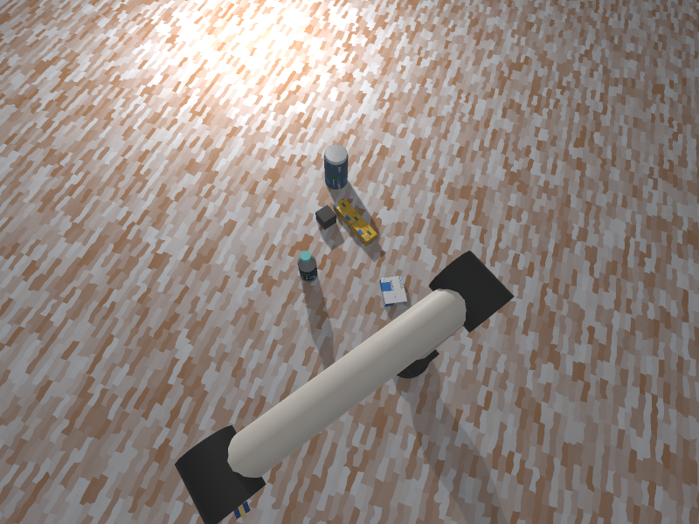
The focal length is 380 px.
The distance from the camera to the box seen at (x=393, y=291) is 1174 millimetres.
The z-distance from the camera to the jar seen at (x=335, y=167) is 1234 millimetres.
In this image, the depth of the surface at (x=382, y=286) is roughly 1180 millimetres.
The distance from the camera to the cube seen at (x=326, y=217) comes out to 1250 millimetres.
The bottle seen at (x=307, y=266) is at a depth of 1108 millimetres.
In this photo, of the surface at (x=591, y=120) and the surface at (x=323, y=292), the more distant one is the surface at (x=591, y=120).
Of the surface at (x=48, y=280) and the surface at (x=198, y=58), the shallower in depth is the surface at (x=48, y=280).
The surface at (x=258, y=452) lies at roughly 562 millimetres from the camera.
